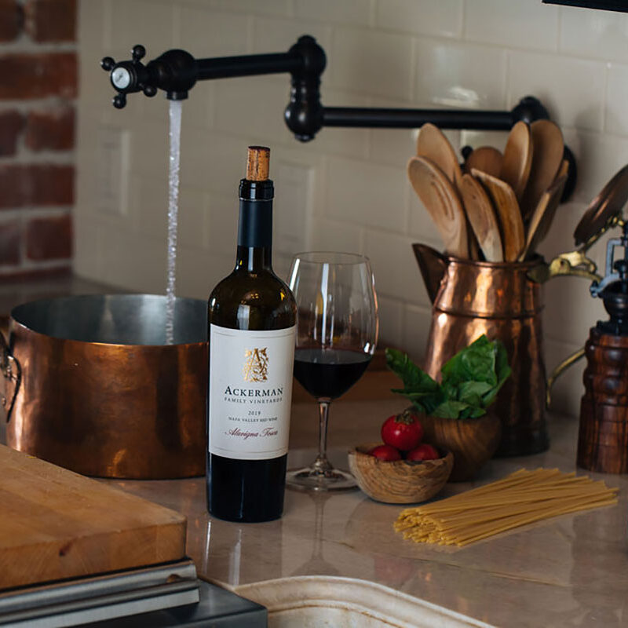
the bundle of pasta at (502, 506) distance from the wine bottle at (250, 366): 0.28 metres
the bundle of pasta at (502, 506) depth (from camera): 1.73 metres
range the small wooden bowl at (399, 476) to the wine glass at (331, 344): 0.14 metres
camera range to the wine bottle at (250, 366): 1.63 metres
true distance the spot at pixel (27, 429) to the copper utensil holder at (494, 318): 0.49 metres
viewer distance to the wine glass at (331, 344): 1.74 metres
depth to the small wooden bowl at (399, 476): 1.71 metres
